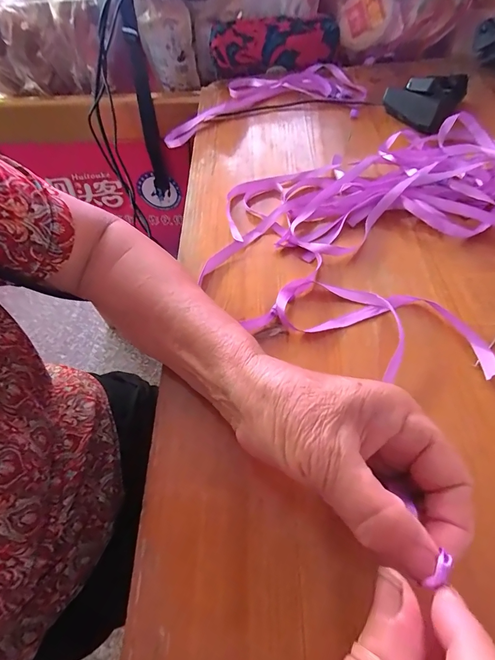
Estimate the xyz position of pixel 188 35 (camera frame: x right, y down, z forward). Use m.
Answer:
(-0.089, -0.447, 0.539)

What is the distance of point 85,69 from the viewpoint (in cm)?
58.7

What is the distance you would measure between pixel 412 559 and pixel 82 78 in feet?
2.545

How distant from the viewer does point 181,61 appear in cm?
56.7

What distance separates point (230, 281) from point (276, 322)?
6.6 centimetres

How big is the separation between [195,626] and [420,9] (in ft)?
2.415

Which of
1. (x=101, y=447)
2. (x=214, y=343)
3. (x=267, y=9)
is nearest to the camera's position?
(x=214, y=343)

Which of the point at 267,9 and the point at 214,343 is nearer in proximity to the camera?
the point at 214,343

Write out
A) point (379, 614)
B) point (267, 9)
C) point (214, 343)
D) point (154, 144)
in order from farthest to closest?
point (154, 144) → point (267, 9) → point (214, 343) → point (379, 614)

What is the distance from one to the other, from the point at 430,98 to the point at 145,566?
20.06 inches

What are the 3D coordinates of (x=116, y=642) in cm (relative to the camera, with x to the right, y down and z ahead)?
(-28.6, 68.3, 77.6)

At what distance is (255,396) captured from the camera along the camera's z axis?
174 millimetres

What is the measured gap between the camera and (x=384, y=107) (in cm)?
44.4

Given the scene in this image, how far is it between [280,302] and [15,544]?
0.271 metres

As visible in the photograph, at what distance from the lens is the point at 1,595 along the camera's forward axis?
10.06 inches

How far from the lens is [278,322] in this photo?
0.290 m

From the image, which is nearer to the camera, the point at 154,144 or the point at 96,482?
the point at 96,482

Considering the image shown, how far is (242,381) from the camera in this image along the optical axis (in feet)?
0.605

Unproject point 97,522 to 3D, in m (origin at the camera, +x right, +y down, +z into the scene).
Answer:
(-0.145, 0.186, 0.343)

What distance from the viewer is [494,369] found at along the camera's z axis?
0.241 m

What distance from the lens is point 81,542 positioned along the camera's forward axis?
12.73 inches

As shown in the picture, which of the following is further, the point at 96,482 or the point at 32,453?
the point at 96,482

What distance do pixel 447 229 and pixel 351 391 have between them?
23.6cm
